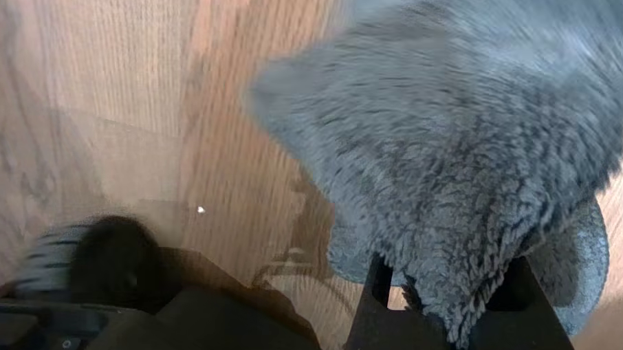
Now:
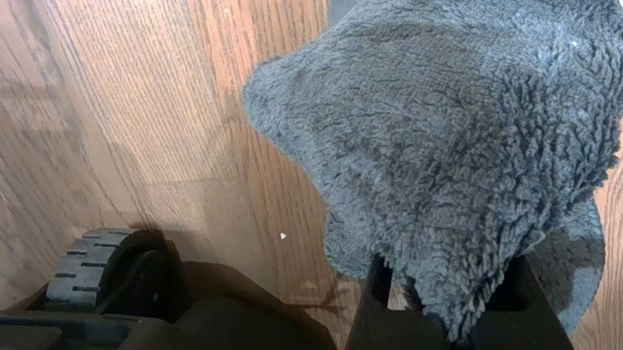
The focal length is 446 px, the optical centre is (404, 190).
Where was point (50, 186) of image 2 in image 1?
out of view
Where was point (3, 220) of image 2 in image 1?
out of view
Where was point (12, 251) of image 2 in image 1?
out of view
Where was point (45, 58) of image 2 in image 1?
out of view
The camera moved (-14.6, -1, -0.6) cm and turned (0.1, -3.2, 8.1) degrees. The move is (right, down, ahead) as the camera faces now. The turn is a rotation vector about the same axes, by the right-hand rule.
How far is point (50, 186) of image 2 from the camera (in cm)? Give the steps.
Same point in image 1: out of view, so can't triangulate
Estimated depth ≈ 50.1 cm
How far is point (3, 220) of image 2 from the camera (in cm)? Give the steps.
Same point in image 1: out of view, so can't triangulate
Estimated depth ≈ 52.1 cm
